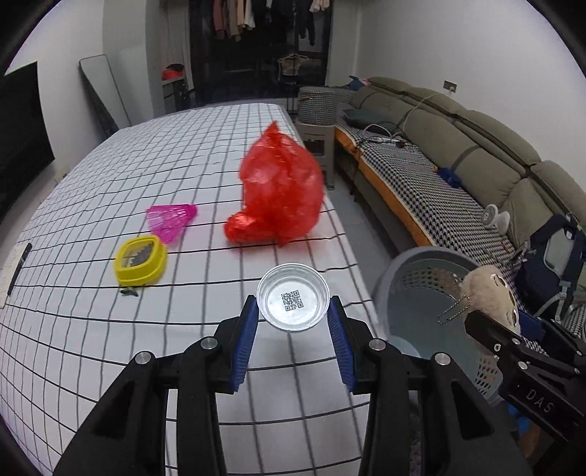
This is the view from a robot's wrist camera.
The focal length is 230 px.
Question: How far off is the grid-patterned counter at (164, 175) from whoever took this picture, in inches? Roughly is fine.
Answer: roughly 15 in

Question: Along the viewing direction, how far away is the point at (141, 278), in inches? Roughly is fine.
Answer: roughly 8 in

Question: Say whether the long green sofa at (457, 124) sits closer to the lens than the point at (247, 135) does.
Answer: no

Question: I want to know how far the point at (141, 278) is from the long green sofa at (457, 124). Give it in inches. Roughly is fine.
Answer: roughly 75 in

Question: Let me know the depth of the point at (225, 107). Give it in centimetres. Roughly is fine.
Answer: roughly 80 cm

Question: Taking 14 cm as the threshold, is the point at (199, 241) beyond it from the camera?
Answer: yes

